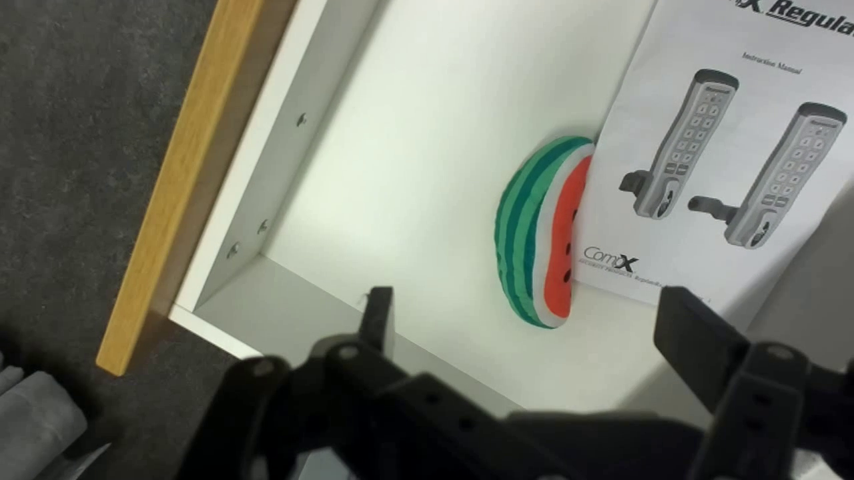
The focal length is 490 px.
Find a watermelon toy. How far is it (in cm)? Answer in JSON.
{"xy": [541, 199], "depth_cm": 28.5}
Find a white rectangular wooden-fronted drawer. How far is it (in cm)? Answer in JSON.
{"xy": [419, 91], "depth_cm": 32.1}
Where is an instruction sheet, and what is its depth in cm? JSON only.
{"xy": [722, 167], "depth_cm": 30.8}
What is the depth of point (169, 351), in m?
1.523
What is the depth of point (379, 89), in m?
0.325
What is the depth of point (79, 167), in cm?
128.3
